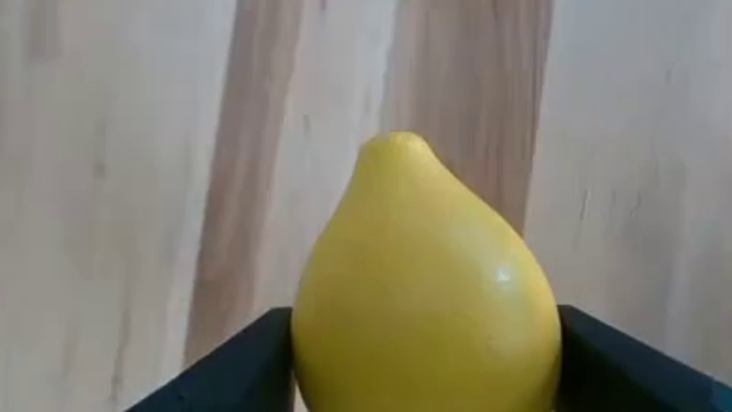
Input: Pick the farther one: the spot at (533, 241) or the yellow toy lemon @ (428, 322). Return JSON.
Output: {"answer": "spot at (533, 241)"}
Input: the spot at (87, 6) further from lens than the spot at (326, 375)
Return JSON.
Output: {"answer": true}
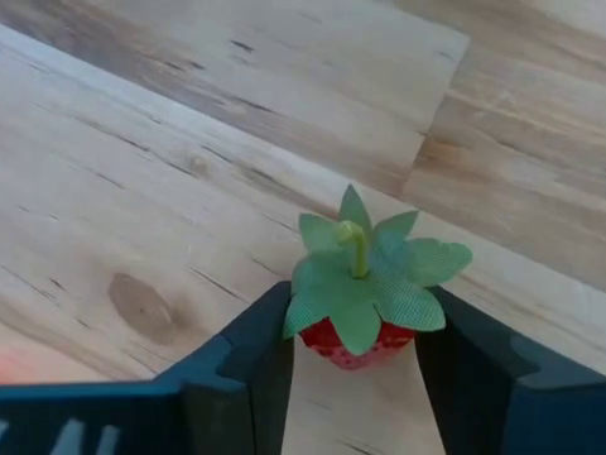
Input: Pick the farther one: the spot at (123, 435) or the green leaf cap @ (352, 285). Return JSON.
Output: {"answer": "green leaf cap @ (352, 285)"}
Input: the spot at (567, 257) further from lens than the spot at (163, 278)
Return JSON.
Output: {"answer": false}
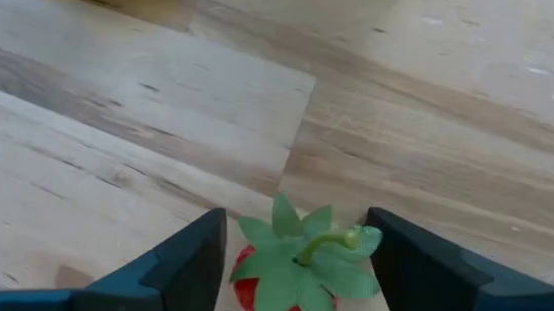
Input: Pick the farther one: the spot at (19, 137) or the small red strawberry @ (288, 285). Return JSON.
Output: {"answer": "spot at (19, 137)"}
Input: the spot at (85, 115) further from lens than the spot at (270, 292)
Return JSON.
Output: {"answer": true}
